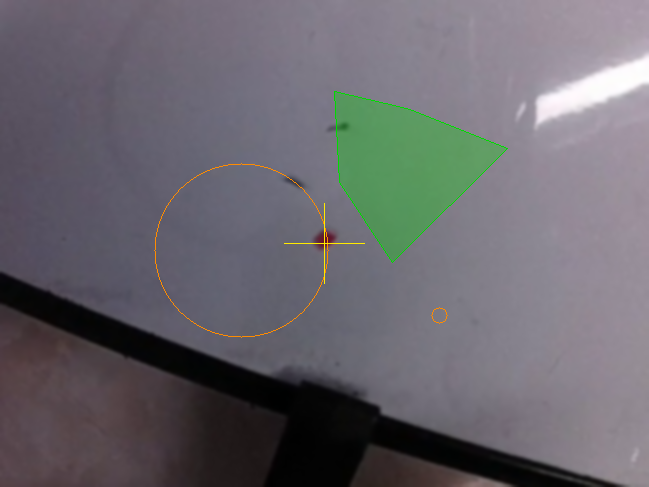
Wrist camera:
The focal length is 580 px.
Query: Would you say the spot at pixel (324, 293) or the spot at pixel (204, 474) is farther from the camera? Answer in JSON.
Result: {"result": "spot at pixel (204, 474)"}
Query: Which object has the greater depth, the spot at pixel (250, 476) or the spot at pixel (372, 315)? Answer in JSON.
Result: {"result": "spot at pixel (250, 476)"}
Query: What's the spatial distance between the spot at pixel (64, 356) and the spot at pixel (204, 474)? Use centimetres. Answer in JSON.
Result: {"result_cm": 4.1}
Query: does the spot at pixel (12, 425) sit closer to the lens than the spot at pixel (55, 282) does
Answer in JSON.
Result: {"result": false}
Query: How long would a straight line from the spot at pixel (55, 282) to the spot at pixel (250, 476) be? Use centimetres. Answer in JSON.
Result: {"result_cm": 5.7}
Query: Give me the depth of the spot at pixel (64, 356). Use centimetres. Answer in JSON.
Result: {"result_cm": 12.1}
